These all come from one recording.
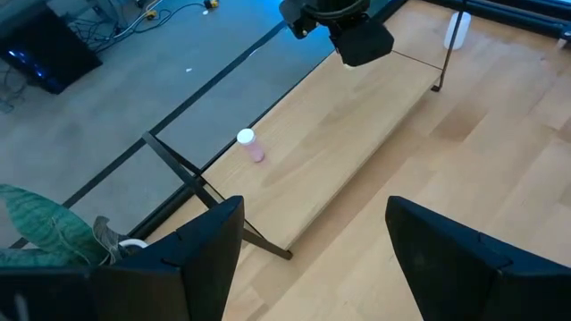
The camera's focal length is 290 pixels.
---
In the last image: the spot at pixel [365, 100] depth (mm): 496
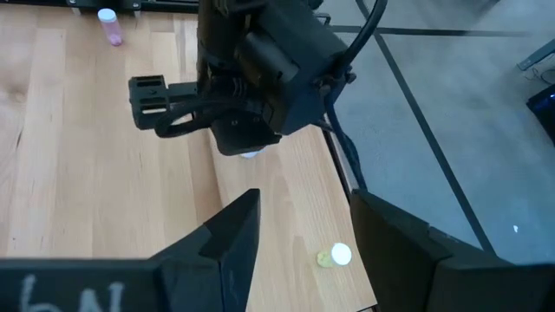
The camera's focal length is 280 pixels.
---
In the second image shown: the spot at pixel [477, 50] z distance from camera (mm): 2507
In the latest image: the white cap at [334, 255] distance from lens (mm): 346
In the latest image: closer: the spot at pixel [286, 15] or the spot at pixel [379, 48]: spot at pixel [286, 15]
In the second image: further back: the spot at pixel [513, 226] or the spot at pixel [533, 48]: spot at pixel [533, 48]
